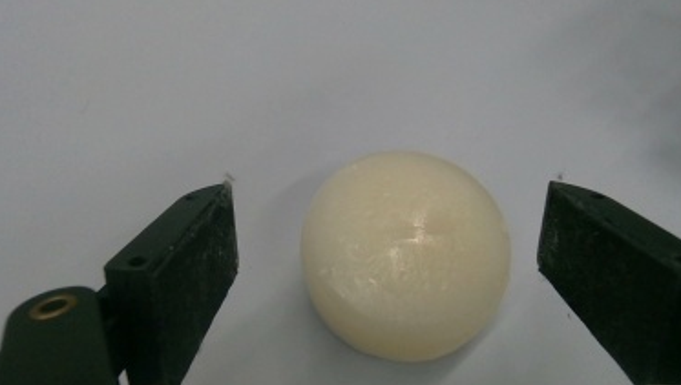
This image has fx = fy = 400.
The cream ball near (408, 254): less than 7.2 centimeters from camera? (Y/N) N
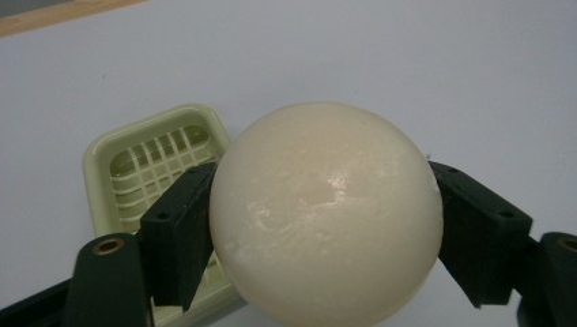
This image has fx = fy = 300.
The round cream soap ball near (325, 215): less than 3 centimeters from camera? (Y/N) N
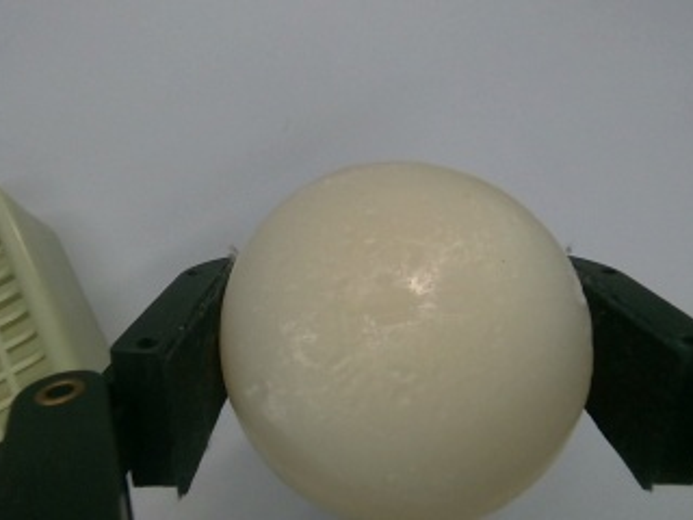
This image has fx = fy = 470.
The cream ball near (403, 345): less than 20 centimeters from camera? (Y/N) Y
